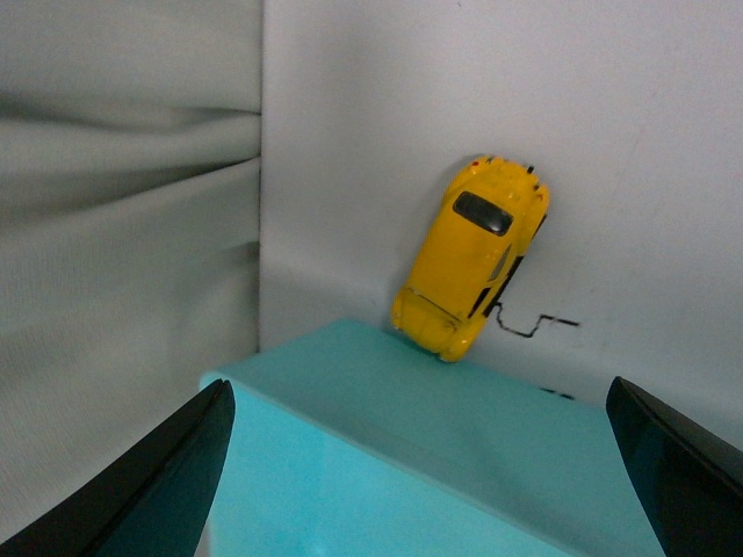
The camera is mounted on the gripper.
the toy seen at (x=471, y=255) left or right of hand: right
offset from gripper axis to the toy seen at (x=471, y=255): right by 37 mm / down by 24 mm
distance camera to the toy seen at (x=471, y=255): 209 mm
